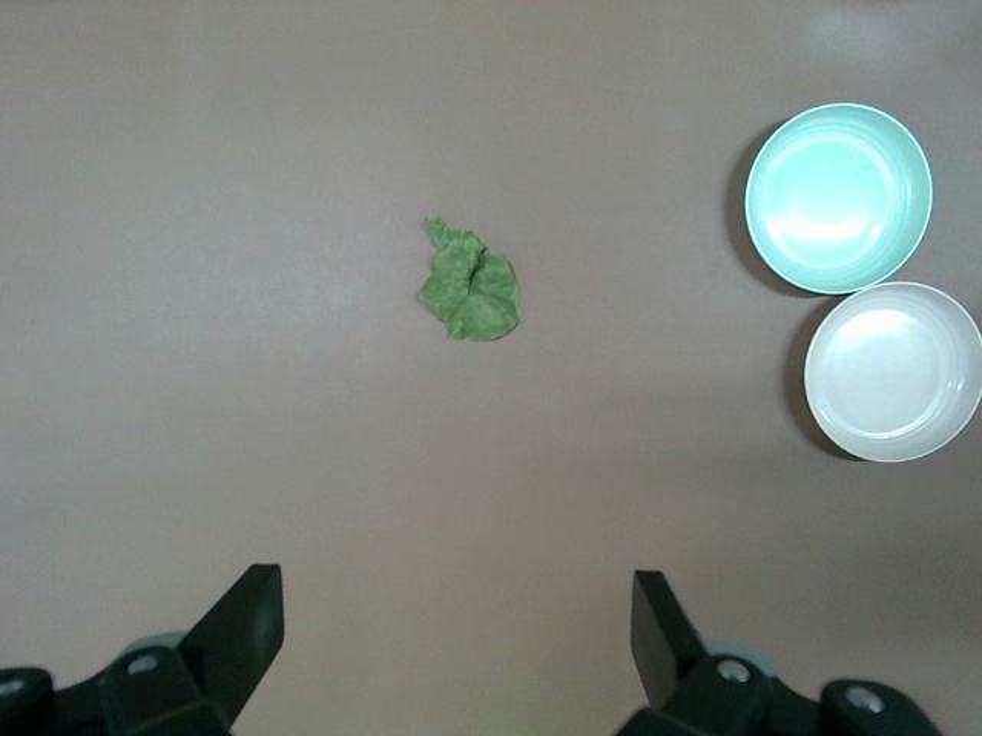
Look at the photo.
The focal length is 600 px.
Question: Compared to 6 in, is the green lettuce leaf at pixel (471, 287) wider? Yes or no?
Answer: no

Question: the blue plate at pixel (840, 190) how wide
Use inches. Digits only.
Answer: 7.6

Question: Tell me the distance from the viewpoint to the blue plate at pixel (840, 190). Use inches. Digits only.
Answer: 25.3

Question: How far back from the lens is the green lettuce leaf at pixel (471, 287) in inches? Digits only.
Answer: 25.8

